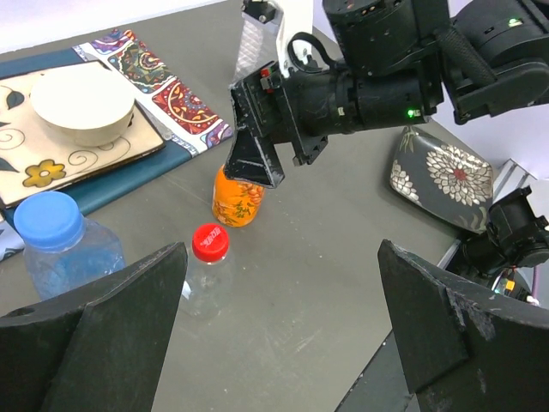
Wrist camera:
the blue cap left or right of hand = left
tool tip to the blue cap along axis (m) = 0.032
range to the orange juice bottle (m) = 0.409
